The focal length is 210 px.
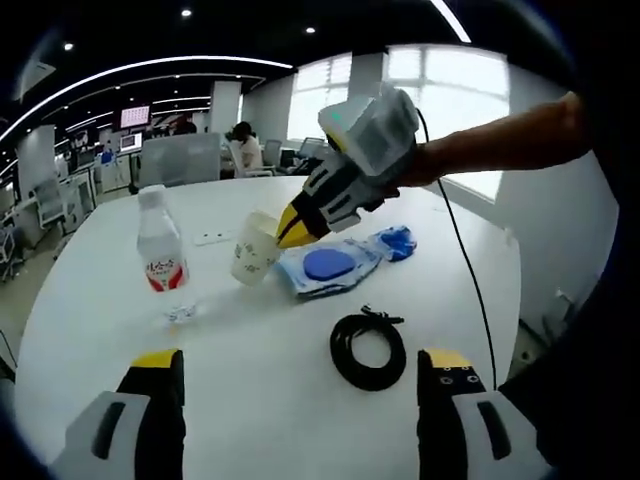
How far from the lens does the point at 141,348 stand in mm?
196

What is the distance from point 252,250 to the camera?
281mm

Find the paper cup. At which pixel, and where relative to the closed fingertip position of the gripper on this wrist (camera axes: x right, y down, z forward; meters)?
(254, 251), offset (-0.076, -0.054, 0.157)

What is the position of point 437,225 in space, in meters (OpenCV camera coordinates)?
(0.442, -0.102, 0.656)

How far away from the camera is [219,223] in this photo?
0.508 metres

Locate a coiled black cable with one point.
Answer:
(368, 348)

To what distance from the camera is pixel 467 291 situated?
1.183 feet

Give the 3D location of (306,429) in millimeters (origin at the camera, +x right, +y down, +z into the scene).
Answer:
(-6, 175, 159)

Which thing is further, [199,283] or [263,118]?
[263,118]

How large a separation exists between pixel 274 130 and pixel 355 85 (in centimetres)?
261.6

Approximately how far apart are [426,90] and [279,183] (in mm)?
2399

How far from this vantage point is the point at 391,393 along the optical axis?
0.196 metres

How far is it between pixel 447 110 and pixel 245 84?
17.805ft

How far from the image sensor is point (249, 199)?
26.46 inches

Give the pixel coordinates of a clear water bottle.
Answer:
(160, 257)

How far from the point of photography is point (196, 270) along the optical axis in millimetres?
346

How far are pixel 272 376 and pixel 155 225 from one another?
20.9 cm

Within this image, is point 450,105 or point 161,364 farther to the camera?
point 450,105

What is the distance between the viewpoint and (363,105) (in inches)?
5.96

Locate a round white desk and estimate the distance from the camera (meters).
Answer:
(251, 400), 0.180 meters

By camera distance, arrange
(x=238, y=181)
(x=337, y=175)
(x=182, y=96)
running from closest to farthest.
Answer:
(x=337, y=175)
(x=238, y=181)
(x=182, y=96)
